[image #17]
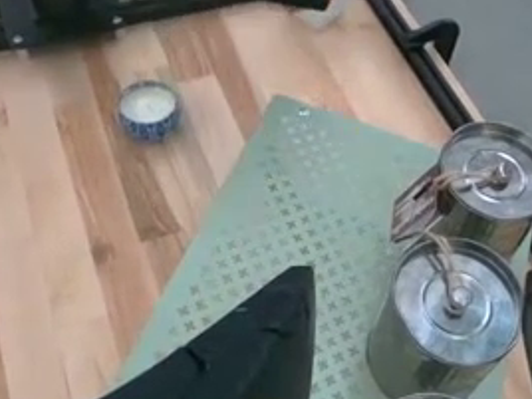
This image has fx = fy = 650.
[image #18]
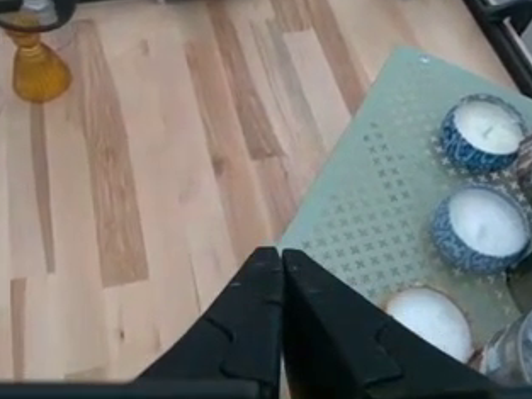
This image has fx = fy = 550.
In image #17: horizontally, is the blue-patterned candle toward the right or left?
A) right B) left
B)
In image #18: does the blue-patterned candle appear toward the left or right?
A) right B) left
A)
